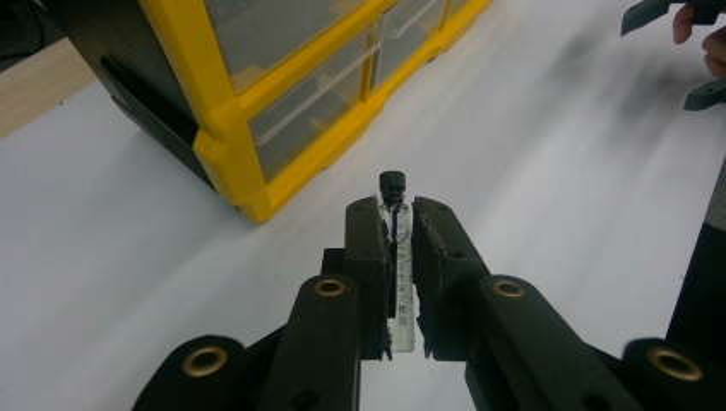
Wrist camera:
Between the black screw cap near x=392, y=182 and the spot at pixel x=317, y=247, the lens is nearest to the black screw cap near x=392, y=182.
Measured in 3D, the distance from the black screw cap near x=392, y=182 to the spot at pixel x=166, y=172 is 26.3 cm.
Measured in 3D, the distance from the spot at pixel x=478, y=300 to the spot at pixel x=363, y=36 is 21.3 cm.
